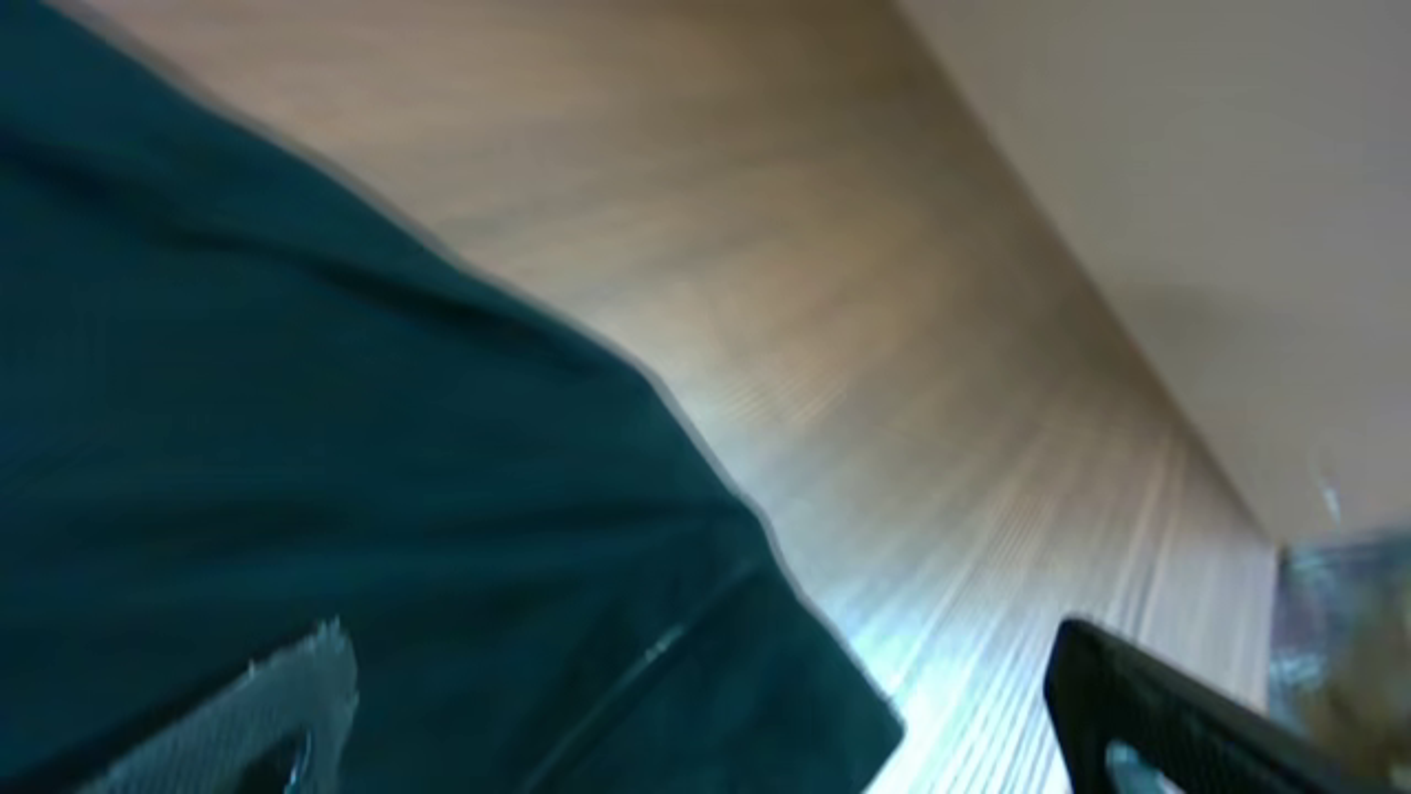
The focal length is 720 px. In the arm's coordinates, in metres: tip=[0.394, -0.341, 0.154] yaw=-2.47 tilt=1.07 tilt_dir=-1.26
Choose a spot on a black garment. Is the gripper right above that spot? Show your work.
Black garment: at (320, 440)
Going straight down, the gripper lands at: (410, 727)
Error right in the picture ≈ -0.046 m
Error up in the picture ≈ 0.082 m
Picture right, in the arm's axes = (cos(yaw), sin(yaw)) = (cos(-2.47), sin(-2.47)) = (-0.783, -0.622)
Picture up, in the arm's axes = (-sin(yaw), cos(yaw)) = (0.622, -0.783)
Move = error right × picture right + error up × picture up = -0.046 × (-0.783, -0.622) + 0.082 × (0.622, -0.783) = (0.087, -0.036) m
Goal = tip + move = (0.394, -0.341) + (0.087, -0.036) = (0.481, -0.377) m
Length of the move = √(0.087² + (-0.036)²) = 0.094 m
Lined up (within 0.02 m)? 0.094 ≥ 0.02, so no
